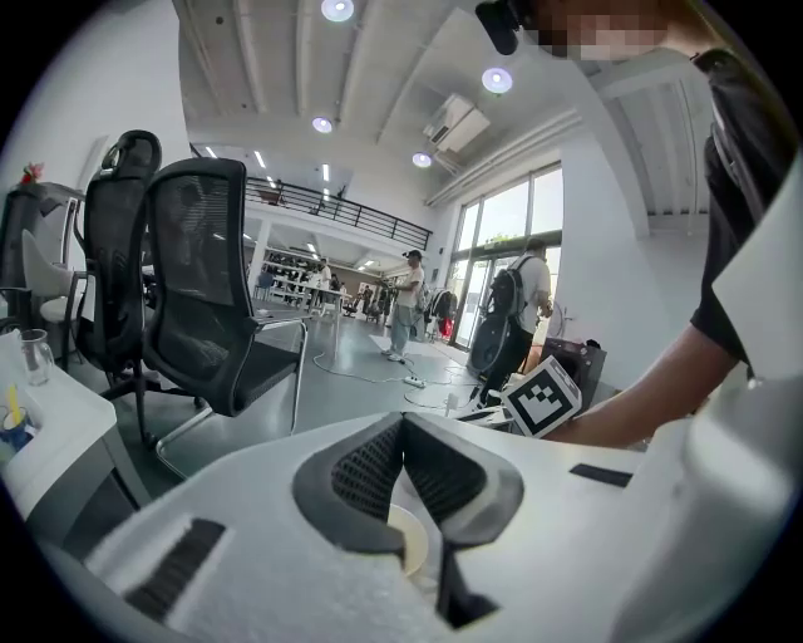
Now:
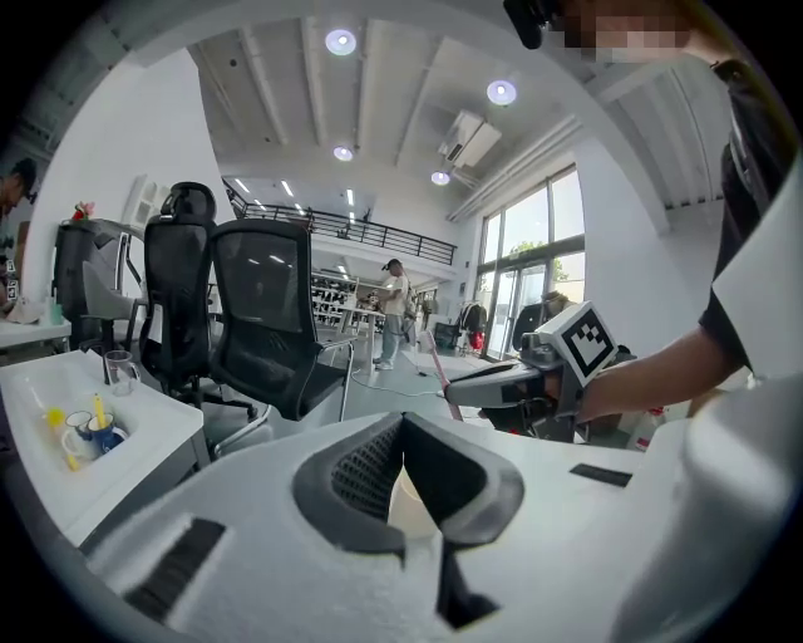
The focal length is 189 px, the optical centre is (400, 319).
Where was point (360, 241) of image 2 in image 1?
[333, 219]
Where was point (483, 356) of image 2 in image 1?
[452, 343]
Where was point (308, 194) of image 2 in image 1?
[281, 166]
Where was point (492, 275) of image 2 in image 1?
[465, 263]
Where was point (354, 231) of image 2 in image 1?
[327, 208]
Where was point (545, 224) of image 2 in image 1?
[522, 217]
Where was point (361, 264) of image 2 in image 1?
[332, 243]
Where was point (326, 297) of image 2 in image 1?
[293, 276]
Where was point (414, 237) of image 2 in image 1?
[389, 219]
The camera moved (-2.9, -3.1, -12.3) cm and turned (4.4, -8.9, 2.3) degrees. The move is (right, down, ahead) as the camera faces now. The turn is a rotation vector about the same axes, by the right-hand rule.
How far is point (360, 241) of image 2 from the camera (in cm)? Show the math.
Same point in image 1: (333, 219)
Lens distortion: too large to triangulate
Depth ≈ 550.6 cm
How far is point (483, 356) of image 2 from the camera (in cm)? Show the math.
Same point in image 1: (452, 343)
Lens distortion: small
Corrected for the turn = (452, 343) rotated by (-4.4, 8.9, -2.3) degrees = (488, 357)
Disparity in x = 488 − 483 = 5 px, too small to triangulate
Depth ≈ 445.9 cm
